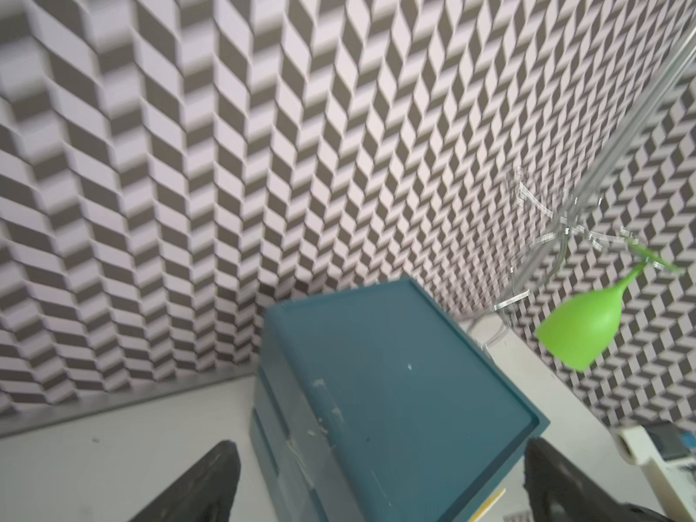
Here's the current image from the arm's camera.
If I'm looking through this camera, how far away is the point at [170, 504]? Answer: Depth: 6.6 cm.
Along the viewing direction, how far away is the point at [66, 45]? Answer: It's roughly 21.4 cm from the lens.
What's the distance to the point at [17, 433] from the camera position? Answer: 33.4 cm, roughly.
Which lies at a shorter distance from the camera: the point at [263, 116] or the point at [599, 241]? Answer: It's the point at [263, 116].
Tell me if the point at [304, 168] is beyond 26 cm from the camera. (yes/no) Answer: Yes
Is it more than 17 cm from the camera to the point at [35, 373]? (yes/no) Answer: Yes
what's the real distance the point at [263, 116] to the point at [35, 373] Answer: Just about 37.0 cm.
